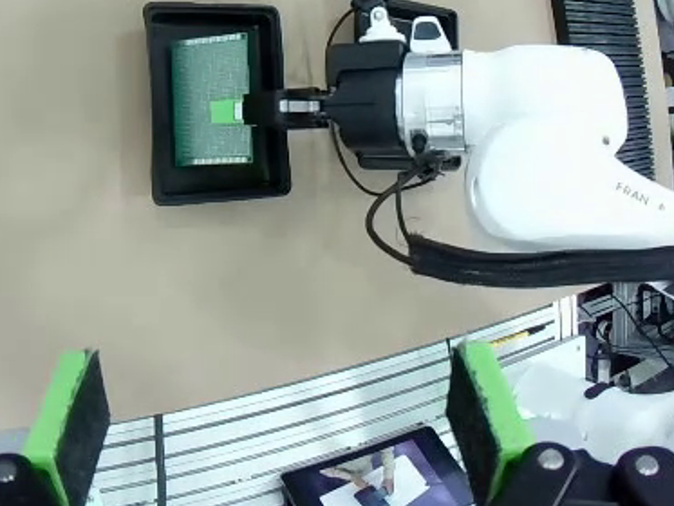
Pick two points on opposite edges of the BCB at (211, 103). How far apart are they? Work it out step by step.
True size ≈ 12.4 cm
Endpoints: (209, 37), (213, 163)
Size in pixels = √((213 − 209)² + (163 − 37)²) = 126 px
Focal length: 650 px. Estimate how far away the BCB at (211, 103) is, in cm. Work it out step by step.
Distance from the camera = focal length × true size / size in pixels = 650 × 12.4 / 126 = 64.0 cm
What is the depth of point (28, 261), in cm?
56.5
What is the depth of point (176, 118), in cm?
62.1
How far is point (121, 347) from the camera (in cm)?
59.8
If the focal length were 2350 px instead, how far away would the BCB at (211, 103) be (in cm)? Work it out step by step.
Distance from the camera = focal length × true size / size in pixels = 2350 × 12.4 / 126 = 231.3 cm
